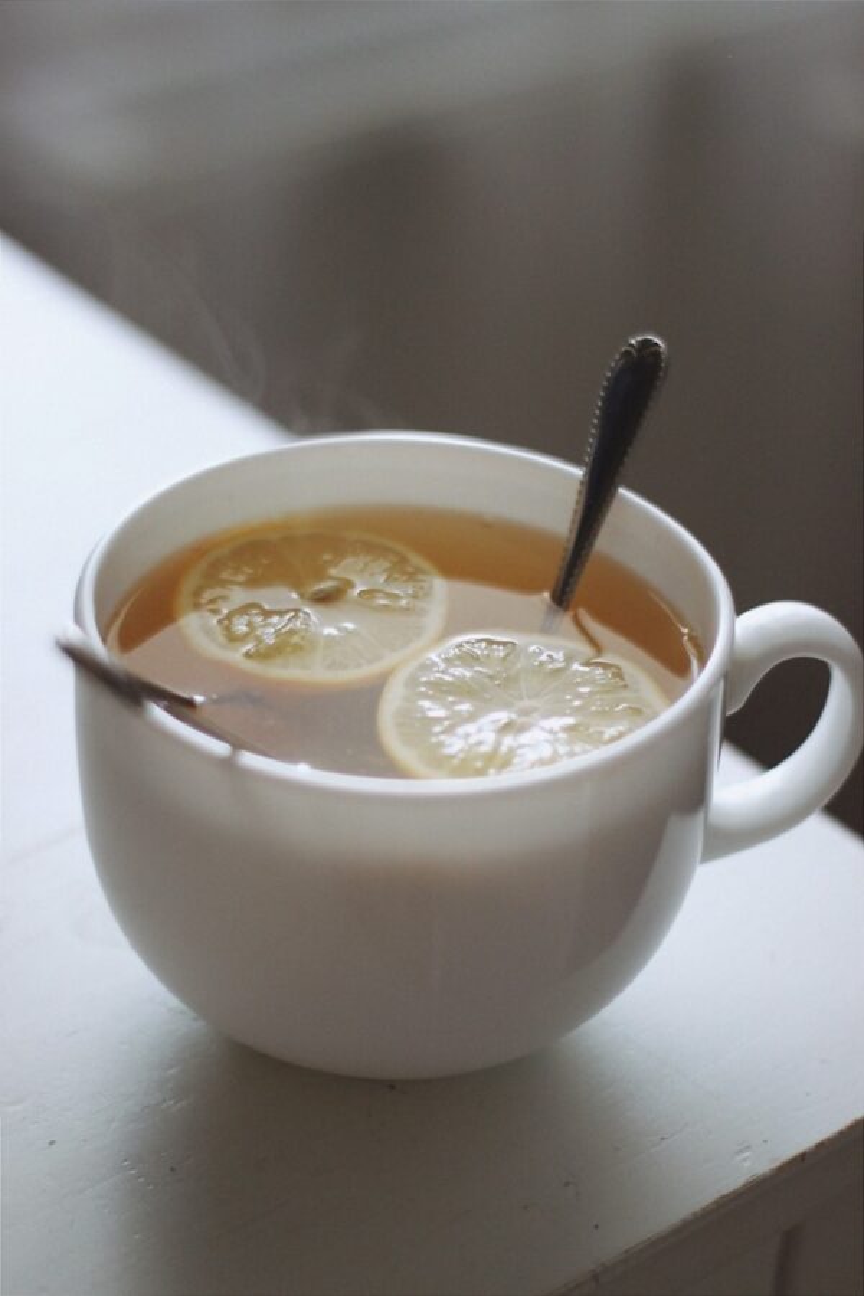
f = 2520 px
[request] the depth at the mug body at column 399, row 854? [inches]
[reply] about 15.5 in
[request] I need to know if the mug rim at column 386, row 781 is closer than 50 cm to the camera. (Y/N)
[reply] Y
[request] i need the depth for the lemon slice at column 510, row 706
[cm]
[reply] about 44.1 cm
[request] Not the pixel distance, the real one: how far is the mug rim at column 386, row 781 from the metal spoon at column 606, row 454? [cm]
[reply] about 9.6 cm
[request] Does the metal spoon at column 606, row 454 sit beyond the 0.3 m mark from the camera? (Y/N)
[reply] Y
